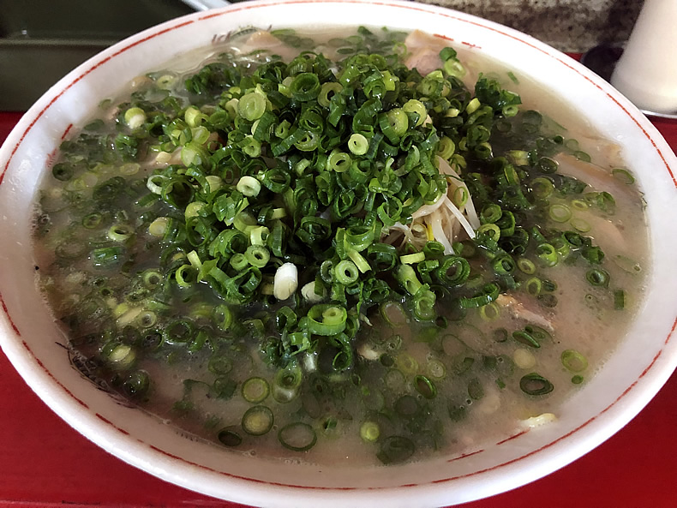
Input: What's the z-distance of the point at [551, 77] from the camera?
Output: 10.4 in.
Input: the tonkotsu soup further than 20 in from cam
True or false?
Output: False.
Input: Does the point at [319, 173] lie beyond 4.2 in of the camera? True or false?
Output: True.
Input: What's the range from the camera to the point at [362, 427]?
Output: 7.1 in.
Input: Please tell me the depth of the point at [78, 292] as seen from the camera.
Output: 7.9 in.
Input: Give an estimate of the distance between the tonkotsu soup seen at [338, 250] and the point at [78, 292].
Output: 3.2 in.
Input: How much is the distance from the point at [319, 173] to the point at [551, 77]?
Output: 4.8 in.
